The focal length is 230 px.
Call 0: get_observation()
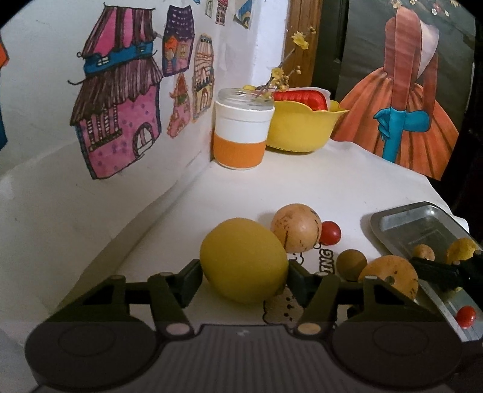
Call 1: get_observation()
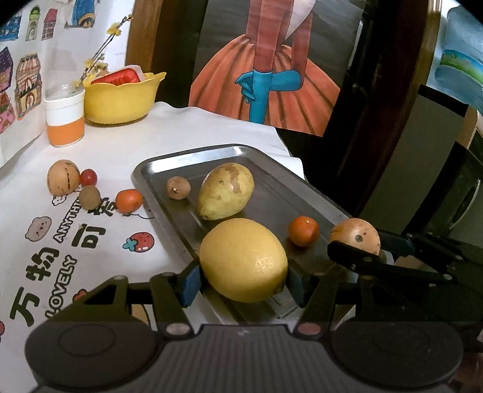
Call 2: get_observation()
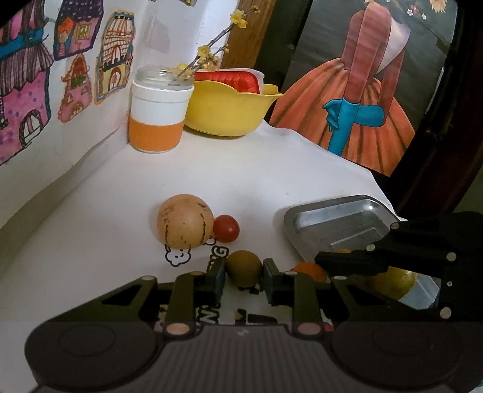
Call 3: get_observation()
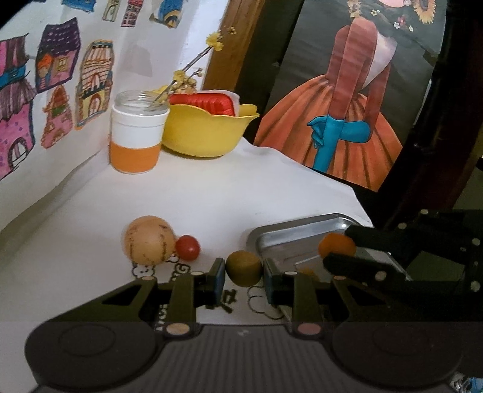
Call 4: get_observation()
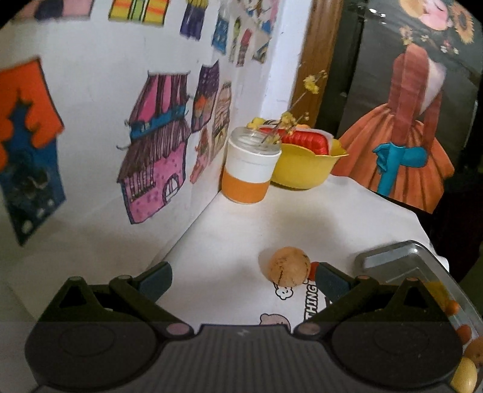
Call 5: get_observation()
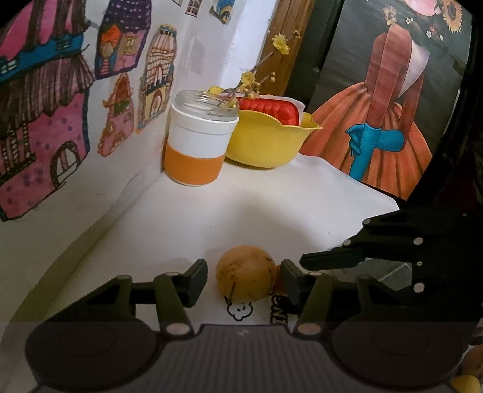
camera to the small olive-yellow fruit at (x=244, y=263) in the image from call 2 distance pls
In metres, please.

0.153 meters or so.

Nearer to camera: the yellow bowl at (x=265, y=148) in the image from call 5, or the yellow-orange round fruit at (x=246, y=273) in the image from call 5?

The closer one is the yellow-orange round fruit.

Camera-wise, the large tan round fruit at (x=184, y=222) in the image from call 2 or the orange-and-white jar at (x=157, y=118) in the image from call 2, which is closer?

Should be the large tan round fruit.

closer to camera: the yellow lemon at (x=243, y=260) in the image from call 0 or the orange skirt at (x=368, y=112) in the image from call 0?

The closer one is the yellow lemon.

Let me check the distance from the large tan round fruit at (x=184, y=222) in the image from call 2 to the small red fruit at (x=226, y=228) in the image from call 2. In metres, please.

~0.041 meters

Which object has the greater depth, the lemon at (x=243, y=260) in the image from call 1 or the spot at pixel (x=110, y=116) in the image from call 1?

The spot at pixel (x=110, y=116) in the image from call 1, it's more distant.

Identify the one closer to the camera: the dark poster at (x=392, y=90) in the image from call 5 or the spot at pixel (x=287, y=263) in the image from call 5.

It looks like the spot at pixel (x=287, y=263) in the image from call 5 is nearer.

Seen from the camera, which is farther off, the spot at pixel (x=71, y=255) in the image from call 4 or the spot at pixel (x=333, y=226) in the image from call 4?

The spot at pixel (x=333, y=226) in the image from call 4 is more distant.

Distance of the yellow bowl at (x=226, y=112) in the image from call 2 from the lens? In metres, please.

0.317 meters, roughly.

